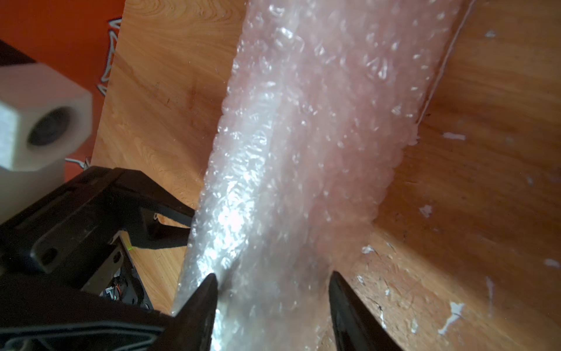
(1) The spot at pixel (226, 56) and the spot at pixel (413, 249): which is further from the camera?
(1) the spot at pixel (413, 249)
(2) the spot at pixel (226, 56)
Solution: 2
(2) How far off is the spot at pixel (126, 139) from whoever took this picture?
(1) 378 millimetres
(2) 186 millimetres
(3) 92 millimetres
(4) 766 millimetres
Solution: 1
(3) What distance separates the spot at pixel (226, 56) from the spot at pixel (135, 80)?
(1) 247 millimetres
(2) 141 millimetres
Solution: 1
(4) Camera-to-spot at pixel (166, 263) range?
(1) 151 millimetres
(2) 82 millimetres
(3) 45 millimetres
(4) 277 millimetres
Solution: 4
(5) need distance the spot at pixel (445, 218) to the spot at pixel (126, 139)
(1) 474 millimetres
(2) 263 millimetres
(3) 146 millimetres
Solution: 1
(6) Which of these two is further from the camera: the spot at pixel (135, 80), the spot at pixel (98, 53)?
(1) the spot at pixel (98, 53)
(2) the spot at pixel (135, 80)
Solution: 1
